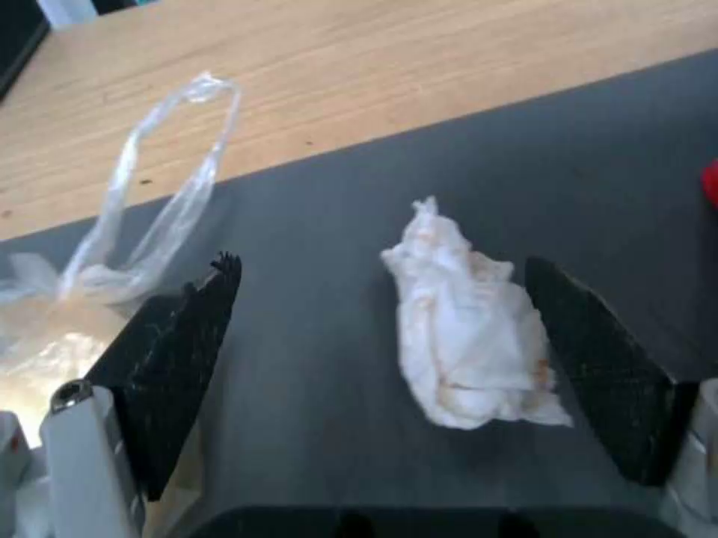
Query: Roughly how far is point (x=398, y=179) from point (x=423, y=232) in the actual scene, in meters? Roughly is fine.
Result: They're about 0.05 m apart.
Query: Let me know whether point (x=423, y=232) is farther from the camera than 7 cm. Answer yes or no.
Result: Yes
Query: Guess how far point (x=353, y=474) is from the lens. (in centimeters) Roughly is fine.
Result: 12 cm or so.
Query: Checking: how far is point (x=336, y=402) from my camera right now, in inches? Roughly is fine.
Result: Maybe 5 in.
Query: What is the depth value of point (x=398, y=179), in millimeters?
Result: Point (x=398, y=179) sits about 183 mm away.
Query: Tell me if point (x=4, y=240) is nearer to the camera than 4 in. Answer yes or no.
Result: No
